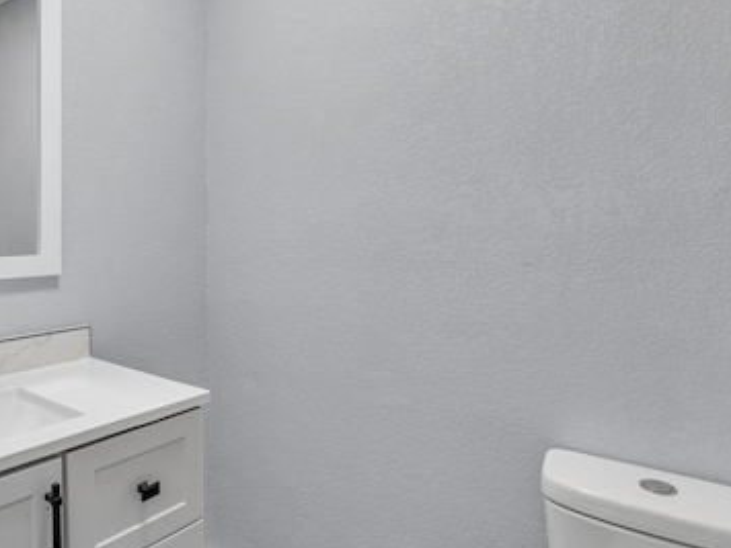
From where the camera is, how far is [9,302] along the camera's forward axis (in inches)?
59.3

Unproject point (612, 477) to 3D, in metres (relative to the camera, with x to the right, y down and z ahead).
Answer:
(0.47, 0.38, 1.26)

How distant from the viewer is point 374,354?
167 centimetres

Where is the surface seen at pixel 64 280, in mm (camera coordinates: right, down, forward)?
(-796, 14, 1617)

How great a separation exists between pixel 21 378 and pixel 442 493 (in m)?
1.05

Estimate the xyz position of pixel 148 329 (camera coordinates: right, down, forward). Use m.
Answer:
(-0.65, 0.16, 1.85)

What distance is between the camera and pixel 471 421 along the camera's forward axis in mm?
1528

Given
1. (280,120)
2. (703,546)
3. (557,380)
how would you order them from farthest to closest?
(280,120) > (557,380) > (703,546)

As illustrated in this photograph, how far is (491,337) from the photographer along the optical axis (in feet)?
4.87

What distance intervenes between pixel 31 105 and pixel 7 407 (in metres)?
0.74

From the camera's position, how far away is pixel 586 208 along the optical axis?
4.42ft

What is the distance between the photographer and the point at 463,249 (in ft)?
4.94

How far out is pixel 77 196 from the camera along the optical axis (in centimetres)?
164

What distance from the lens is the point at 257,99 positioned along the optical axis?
1839 millimetres

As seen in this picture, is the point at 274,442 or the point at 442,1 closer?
the point at 442,1

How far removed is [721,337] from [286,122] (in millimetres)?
1182

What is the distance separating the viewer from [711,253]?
1233 mm

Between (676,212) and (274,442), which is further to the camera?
(274,442)

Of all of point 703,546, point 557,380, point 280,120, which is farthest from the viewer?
point 280,120

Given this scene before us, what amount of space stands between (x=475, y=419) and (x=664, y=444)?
0.40 meters

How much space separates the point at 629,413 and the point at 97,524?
107 centimetres

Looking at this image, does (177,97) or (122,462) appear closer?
(122,462)

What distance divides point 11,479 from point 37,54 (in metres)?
1.04
